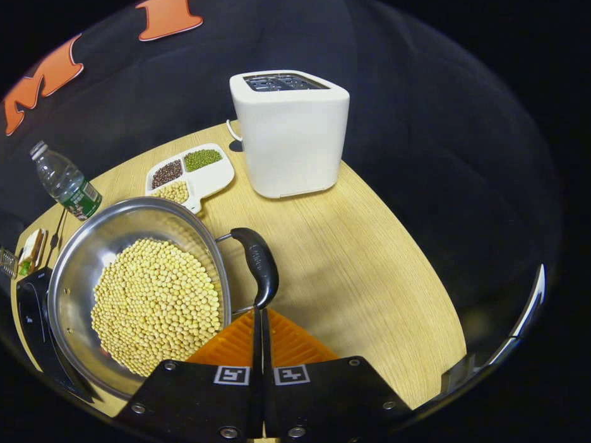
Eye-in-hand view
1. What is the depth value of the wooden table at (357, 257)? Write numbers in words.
Twenty-one centimetres
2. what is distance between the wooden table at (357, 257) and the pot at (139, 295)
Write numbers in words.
Twenty-five centimetres
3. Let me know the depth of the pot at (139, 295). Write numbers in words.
Seventeen centimetres
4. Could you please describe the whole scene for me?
A light wooden table holds a metal pan filled with pale yellow beans, a white divided dish with beans of different colours, and a white appliance with a dark panel on top. A clear plastic bottle with a green label stands on the left, and a dark backdrop with orange letters is behind the table. The orange and black gripper fingers are at the bottom of the view.
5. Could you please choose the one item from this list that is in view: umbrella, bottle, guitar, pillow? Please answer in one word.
Bottle
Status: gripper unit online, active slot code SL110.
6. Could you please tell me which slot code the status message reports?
Slot code SL110
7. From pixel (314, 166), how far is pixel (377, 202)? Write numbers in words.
Eleven centimetres
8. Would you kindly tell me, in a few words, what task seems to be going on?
Possibly handling or moving beans
